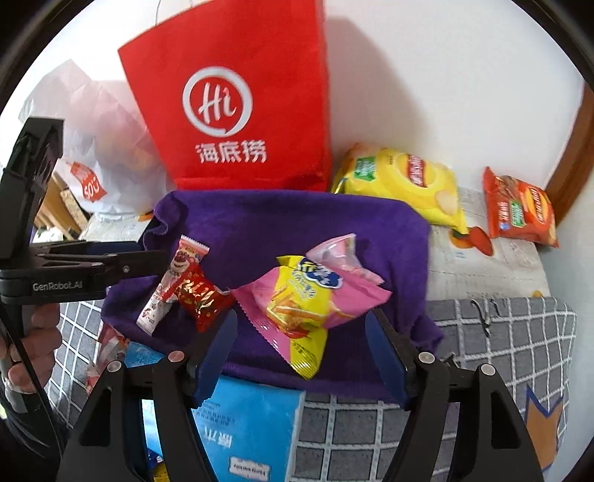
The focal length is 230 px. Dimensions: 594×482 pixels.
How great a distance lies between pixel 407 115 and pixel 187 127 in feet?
0.96

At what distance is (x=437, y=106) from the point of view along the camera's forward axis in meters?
0.23

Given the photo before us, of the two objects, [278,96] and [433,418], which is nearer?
[433,418]

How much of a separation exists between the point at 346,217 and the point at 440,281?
0.443 feet

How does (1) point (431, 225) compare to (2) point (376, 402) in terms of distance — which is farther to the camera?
(1) point (431, 225)

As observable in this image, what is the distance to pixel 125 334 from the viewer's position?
0.17 metres

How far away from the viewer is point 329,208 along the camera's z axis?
267mm

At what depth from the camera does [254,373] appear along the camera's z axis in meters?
0.15

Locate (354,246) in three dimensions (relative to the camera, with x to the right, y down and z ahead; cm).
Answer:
(5.3, -0.6, 22.7)

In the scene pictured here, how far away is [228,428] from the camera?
0.358 ft

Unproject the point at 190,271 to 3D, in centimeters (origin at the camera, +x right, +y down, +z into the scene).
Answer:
(-12.1, 2.0, 22.7)

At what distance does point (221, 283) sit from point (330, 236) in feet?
0.44

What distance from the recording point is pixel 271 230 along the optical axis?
0.28 metres

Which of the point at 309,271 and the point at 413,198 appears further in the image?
the point at 413,198

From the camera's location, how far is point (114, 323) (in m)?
0.17

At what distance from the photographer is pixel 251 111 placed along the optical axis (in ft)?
0.64

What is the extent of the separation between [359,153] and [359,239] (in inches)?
4.99

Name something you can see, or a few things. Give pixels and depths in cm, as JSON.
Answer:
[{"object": "pink-and-white bear-print pack", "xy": [178, 267], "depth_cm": 22.8}, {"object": "blue box", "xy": [253, 426], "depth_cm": 11.1}, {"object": "small red packet", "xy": [201, 297], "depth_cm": 20.5}, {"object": "yellow packet", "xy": [297, 297], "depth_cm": 16.0}, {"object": "pink packet", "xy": [356, 293], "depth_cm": 16.8}, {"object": "purple cloth", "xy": [278, 219], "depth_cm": 28.2}]
